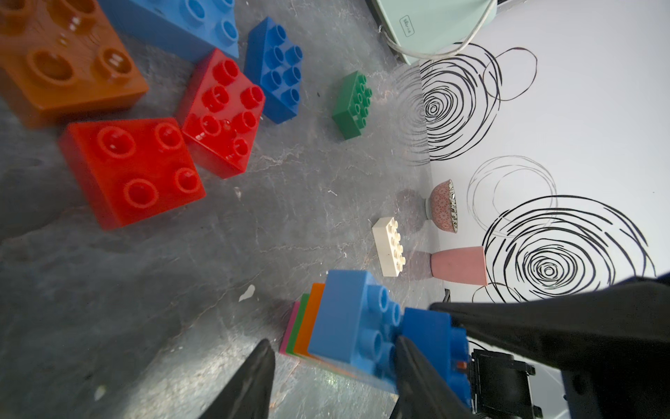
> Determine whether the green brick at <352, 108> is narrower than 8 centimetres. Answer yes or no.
Yes.
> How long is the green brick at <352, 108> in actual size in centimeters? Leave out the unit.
7.1
